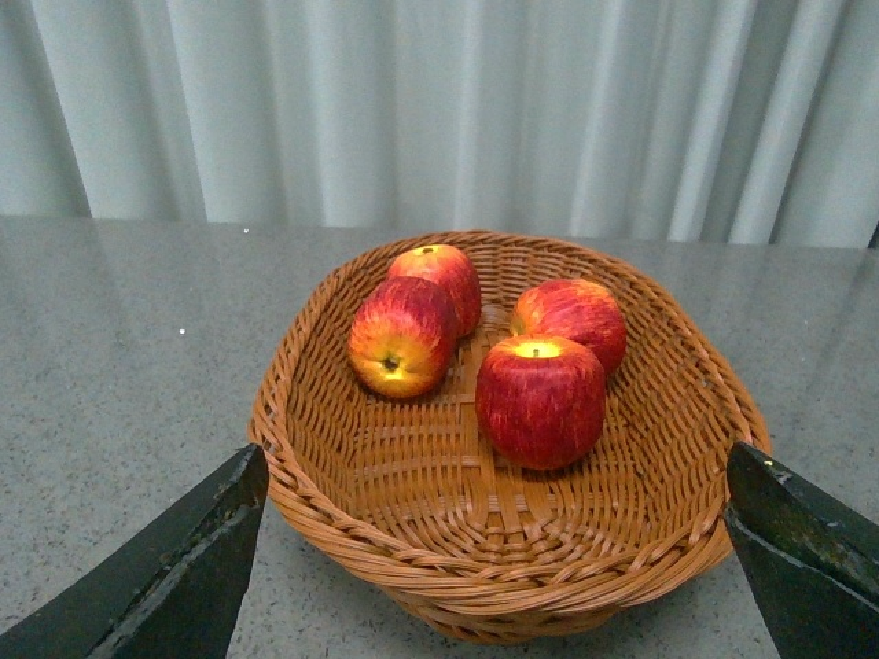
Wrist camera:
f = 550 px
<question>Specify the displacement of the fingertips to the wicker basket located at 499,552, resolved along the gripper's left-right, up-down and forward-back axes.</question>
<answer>18mm right, 137mm down, 87mm forward.</answer>
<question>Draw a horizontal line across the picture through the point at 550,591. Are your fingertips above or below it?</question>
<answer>Above.</answer>
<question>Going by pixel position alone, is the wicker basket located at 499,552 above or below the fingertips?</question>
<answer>Below.</answer>
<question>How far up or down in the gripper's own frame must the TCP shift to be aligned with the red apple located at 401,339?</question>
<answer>90mm down.</answer>
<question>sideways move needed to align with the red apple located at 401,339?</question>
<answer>30mm left.</answer>
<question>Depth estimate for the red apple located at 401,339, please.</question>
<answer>316mm.</answer>
